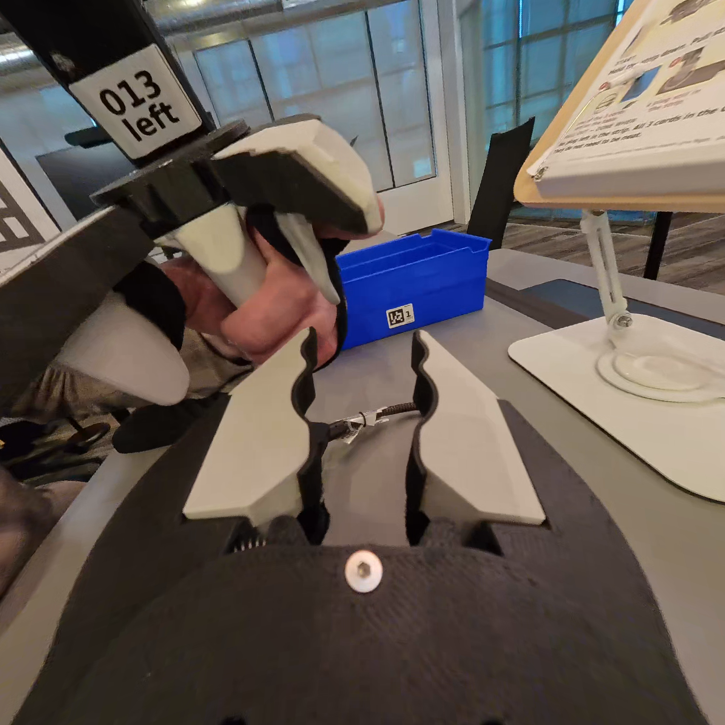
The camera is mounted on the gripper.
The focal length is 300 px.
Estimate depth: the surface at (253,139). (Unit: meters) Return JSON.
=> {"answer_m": 0.10}
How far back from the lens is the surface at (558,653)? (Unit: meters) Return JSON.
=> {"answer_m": 0.04}
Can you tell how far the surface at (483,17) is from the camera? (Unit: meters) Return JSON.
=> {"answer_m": 3.83}
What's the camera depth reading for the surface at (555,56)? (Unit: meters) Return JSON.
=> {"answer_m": 4.39}
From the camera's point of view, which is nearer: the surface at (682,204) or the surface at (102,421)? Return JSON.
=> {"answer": "surface at (682,204)"}
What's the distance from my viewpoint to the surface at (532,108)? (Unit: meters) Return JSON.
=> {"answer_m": 4.65}
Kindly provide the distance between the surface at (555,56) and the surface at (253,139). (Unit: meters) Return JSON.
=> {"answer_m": 6.72}
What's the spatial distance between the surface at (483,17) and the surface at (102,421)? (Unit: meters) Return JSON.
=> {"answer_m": 6.07}
